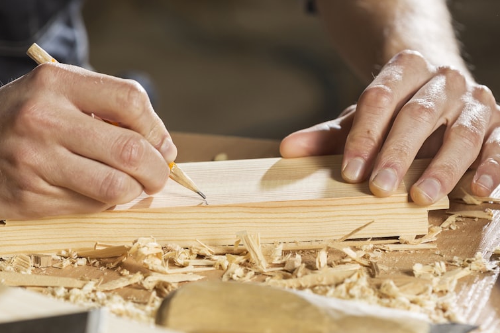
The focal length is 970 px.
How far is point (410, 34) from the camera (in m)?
0.779
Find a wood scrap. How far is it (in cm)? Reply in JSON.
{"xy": [230, 212], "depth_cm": 59.7}
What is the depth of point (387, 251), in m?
0.599
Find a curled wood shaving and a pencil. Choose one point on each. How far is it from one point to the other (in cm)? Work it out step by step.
Curled wood shaving: pixel (27, 279), depth ~ 57.1 cm
Pencil: pixel (173, 166), depth ~ 60.3 cm
Offset across the image ~ 11.0 cm
Depth offset = 60.3 - 57.1 = 3.2 cm
Distance = sqrt(offset across the image**2 + depth offset**2) = sqrt(11.0**2 + 3.2**2) = 11.5 cm
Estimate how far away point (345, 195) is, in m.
0.601
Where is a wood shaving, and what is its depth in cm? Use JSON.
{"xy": [485, 199], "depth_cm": 64.8}
